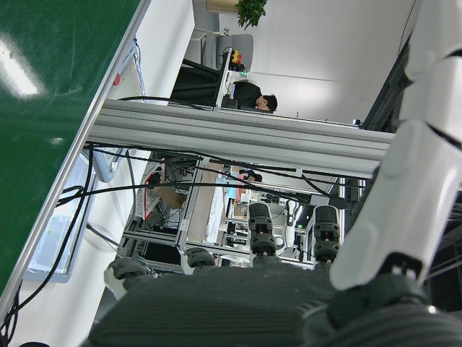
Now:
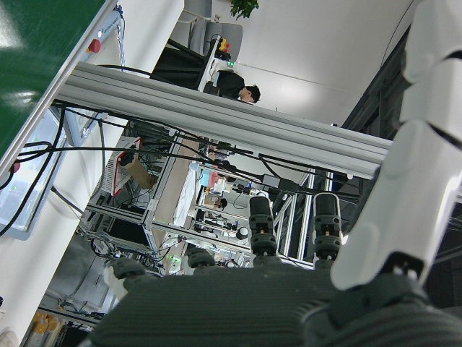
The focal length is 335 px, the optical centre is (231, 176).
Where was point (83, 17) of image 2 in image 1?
[104, 54]
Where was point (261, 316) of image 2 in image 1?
on the gripper
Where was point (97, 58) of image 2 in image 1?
[118, 90]
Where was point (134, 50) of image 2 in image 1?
[152, 76]
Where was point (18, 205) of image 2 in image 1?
[57, 250]
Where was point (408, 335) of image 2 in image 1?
on the gripper
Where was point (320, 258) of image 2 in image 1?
on the gripper
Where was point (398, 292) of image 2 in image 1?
on the gripper
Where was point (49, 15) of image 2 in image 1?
[69, 58]
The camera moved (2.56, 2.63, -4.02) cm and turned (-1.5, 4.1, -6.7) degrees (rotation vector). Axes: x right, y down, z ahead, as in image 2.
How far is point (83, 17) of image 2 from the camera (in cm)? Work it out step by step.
In image 1: (104, 54)
Lens distortion: small
With the camera's turn undone = (104, 54) rotated by (1.5, -4.1, 6.7) degrees = (91, 24)
Parallax in x = 91 - 83 = 8 px, too small to triangulate
Depth by eye ≈ 36.2 cm
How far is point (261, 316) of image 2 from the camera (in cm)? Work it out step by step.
In image 1: it moves with the camera, so can't triangulate
Depth by eye ≈ 8.2 cm
